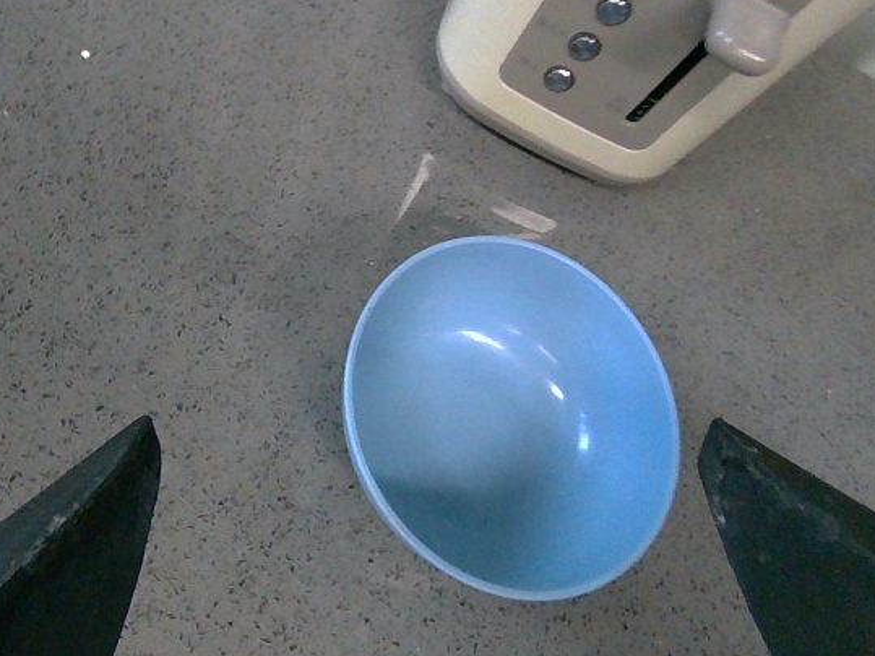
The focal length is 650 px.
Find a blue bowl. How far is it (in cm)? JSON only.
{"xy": [513, 437], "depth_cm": 29.0}
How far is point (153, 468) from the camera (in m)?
0.10
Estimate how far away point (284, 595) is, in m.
0.24
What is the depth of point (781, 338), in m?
0.37
